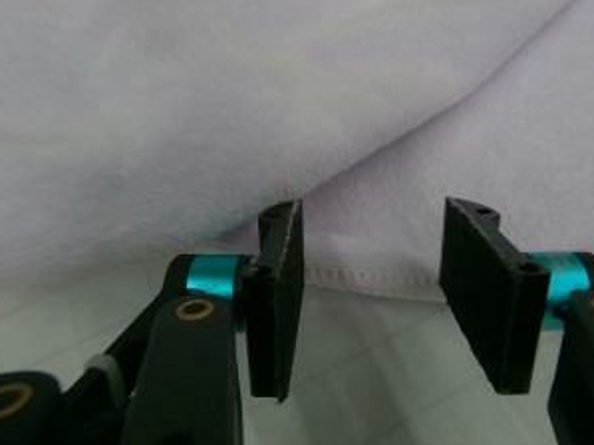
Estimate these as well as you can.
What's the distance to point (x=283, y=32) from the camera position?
Approximately 17.1 cm.
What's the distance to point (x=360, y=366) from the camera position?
Approximately 11.2 cm.
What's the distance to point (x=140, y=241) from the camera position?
Approximately 13.8 cm.
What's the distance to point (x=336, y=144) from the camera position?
Approximately 14.1 cm.
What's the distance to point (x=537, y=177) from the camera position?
Approximately 13.3 cm.
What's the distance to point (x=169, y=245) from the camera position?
Approximately 12.9 cm.
